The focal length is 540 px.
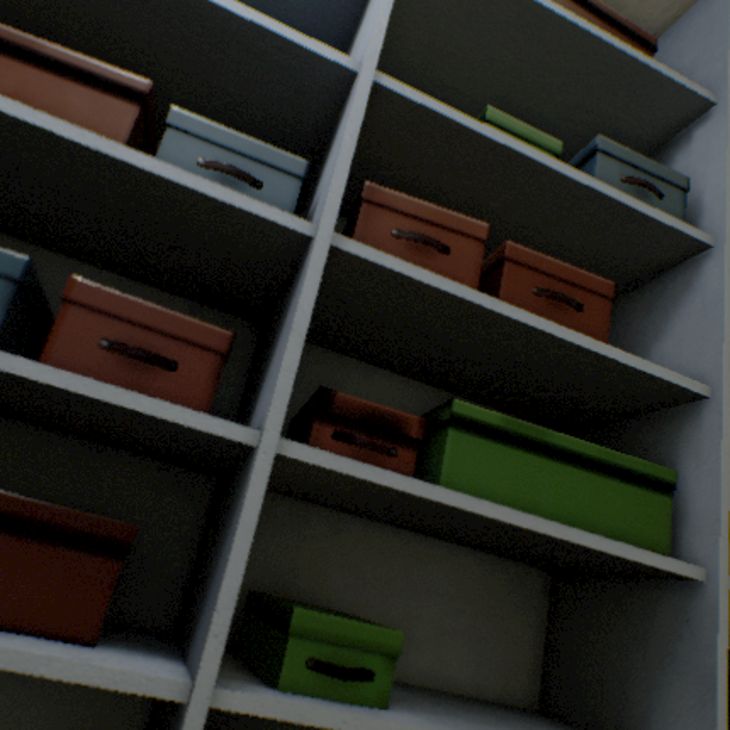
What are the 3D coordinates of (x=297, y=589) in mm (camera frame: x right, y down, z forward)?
(-123, 404, 927)

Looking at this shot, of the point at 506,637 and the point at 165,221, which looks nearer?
the point at 165,221

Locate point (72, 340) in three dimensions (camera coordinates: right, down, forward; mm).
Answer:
(-350, -28, 620)

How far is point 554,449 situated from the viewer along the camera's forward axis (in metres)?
0.86

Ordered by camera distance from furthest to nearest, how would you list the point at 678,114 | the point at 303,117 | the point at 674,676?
the point at 678,114, the point at 303,117, the point at 674,676

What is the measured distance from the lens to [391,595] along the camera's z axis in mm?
990

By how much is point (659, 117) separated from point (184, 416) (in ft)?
3.95

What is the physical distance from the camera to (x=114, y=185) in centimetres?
74

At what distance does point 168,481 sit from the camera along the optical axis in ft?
2.94

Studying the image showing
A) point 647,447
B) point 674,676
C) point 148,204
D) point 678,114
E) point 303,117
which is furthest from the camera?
point 678,114

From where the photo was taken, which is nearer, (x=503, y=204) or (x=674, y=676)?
(x=674, y=676)

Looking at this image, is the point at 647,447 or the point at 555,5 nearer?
the point at 647,447

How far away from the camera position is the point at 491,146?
3.20ft

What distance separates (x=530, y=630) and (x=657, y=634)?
260 mm

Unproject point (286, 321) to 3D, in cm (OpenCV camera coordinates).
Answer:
(-11, -6, 76)

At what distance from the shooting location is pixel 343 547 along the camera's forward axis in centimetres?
98

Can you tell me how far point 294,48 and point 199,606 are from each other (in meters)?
0.82

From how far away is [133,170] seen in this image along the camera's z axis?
0.71 m

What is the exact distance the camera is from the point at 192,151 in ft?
2.56

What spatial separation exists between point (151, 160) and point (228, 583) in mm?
538

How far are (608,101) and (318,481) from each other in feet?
3.41

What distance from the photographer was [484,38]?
1.18m

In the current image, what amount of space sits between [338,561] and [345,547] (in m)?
0.03
